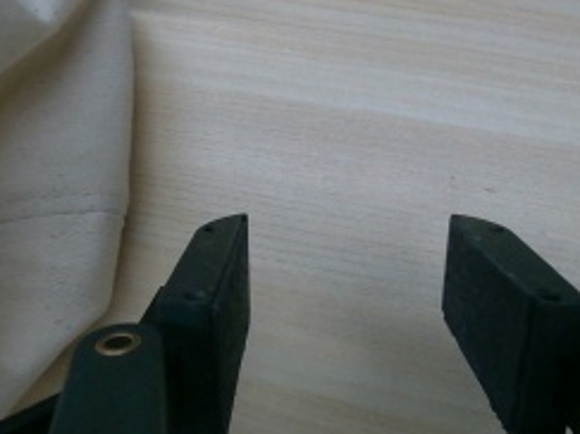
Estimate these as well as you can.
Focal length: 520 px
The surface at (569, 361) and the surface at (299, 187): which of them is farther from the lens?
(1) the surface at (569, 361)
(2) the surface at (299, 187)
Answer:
(2)
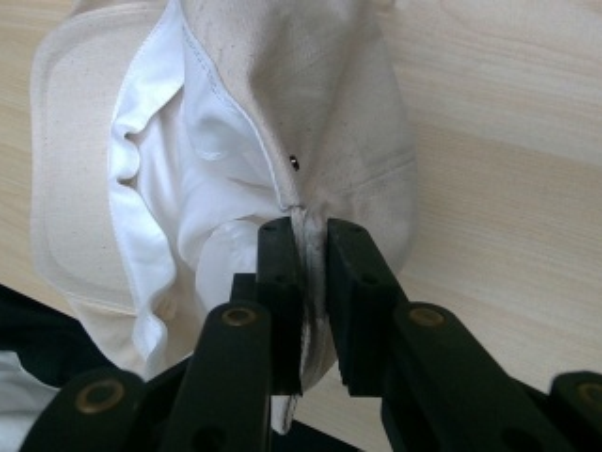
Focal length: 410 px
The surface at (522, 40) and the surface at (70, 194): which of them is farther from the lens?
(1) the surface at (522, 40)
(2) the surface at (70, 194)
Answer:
(2)
